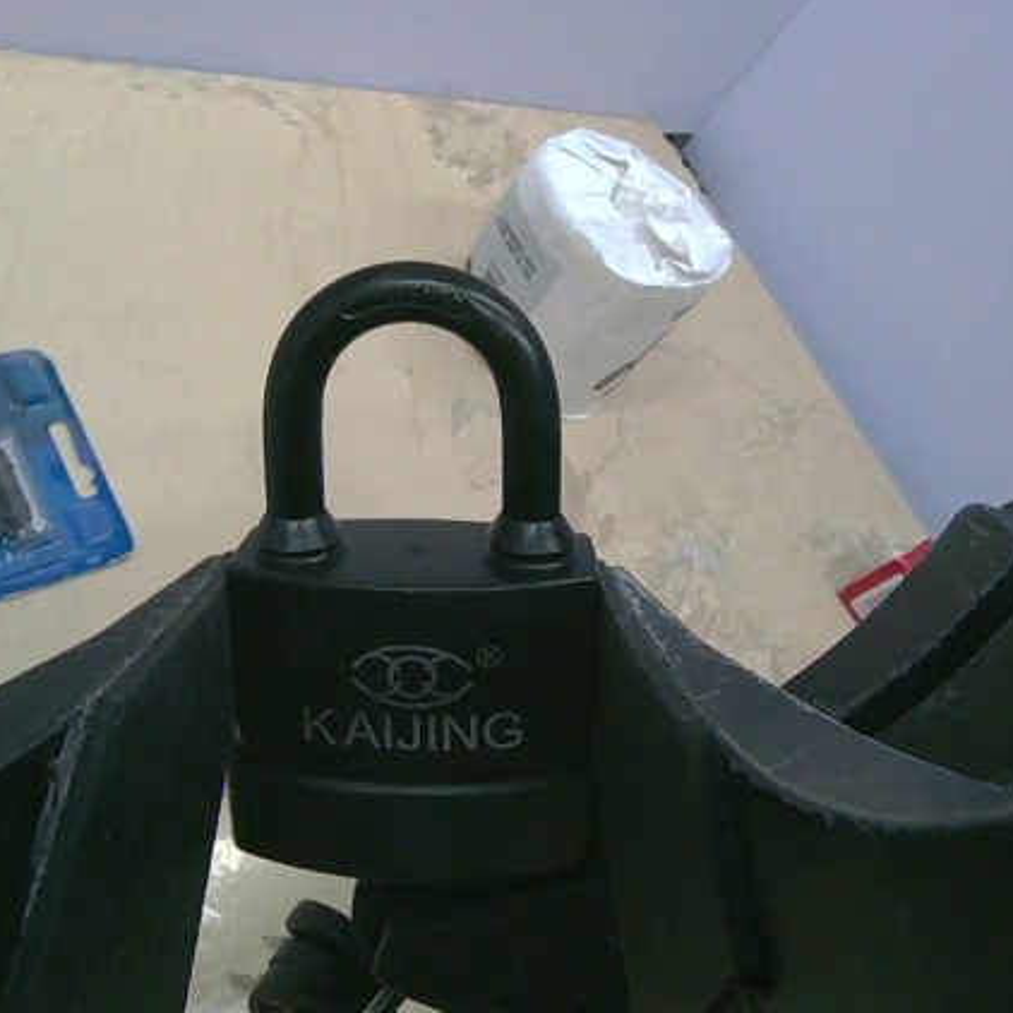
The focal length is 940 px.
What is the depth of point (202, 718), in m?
0.125
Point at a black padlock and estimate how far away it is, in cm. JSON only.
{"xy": [411, 654], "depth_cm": 12.4}
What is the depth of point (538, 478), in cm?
13.2
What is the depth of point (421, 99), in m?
0.636
